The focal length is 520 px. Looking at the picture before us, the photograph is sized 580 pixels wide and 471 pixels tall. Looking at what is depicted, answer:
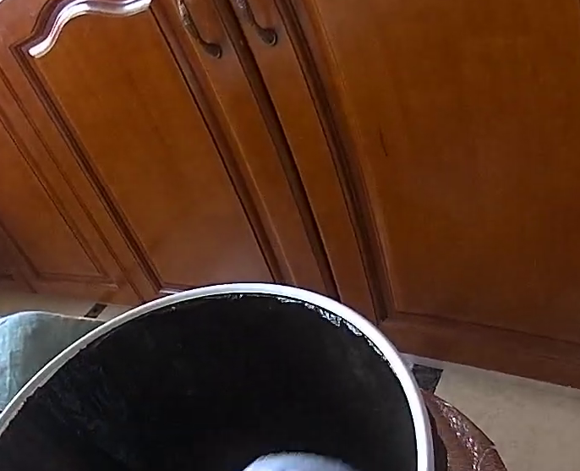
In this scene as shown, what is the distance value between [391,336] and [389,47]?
40.1 cm

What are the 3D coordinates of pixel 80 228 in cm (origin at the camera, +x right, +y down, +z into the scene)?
(-38.0, -2.4, 91.0)

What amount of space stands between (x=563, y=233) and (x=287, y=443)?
392 mm

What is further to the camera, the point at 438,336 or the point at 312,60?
the point at 438,336

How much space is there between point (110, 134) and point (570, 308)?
2.079ft

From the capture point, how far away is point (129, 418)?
0.770 ft

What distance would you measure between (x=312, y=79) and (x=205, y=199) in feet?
0.857

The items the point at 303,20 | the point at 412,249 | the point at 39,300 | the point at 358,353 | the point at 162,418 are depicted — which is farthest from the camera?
the point at 39,300

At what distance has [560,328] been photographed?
0.552 m

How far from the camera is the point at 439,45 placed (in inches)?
17.26

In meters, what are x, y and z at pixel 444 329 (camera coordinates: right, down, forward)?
(0.203, 0.113, 0.652)

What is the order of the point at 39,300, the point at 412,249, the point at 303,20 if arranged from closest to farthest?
the point at 303,20, the point at 412,249, the point at 39,300

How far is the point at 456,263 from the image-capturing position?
582 mm

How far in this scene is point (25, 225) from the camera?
994 millimetres

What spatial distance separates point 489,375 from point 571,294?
201mm

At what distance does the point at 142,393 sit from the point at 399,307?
1.586ft

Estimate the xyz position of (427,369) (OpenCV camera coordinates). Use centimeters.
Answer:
(19.7, 18.0, 70.1)

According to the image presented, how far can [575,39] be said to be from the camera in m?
0.371

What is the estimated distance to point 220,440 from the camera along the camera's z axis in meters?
0.245

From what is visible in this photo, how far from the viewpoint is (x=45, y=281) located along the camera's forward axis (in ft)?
3.728

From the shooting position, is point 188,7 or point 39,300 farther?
point 39,300

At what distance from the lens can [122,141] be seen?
708 millimetres
